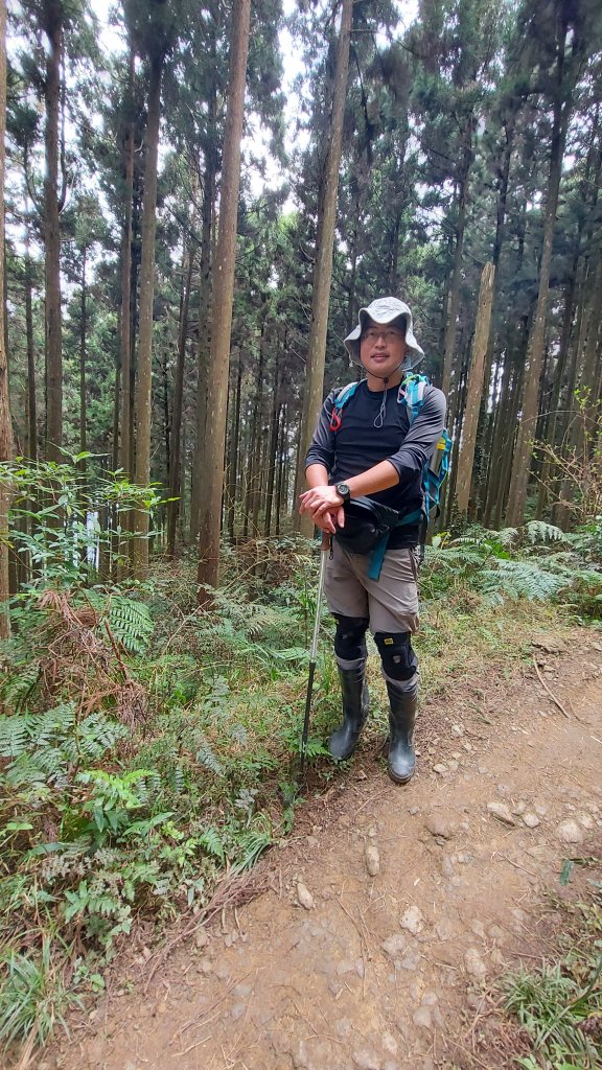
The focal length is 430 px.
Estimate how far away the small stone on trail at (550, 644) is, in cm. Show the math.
Opposite edges: (531, 639), (565, 650)
Real size ≈ 30.3 cm
Size in pixels = √((565 − 531)² + (650 − 639)²) = 36 px
Distance from the camera = focal length × real size ÷ size in pixels = 430 × 30.3 ÷ 36 = 361.9 cm
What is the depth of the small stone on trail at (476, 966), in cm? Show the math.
Opposite edges: (467, 950), (482, 981)
Real size ≈ 12.1 cm
Size in pixels = √((482 − 467)² + (981 − 950)²) = 34 px
Distance from the camera = focal length × real size ÷ size in pixels = 430 × 12.1 ÷ 34 = 153.0 cm
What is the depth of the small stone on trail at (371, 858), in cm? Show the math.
Opposite edges: (370, 844), (375, 876)
Real size ≈ 14.5 cm
Size in pixels = √((375 − 370)² + (876 − 844)²) = 32 px
Distance from the camera = focal length × real size ÷ size in pixels = 430 × 14.5 ÷ 32 = 194.8 cm
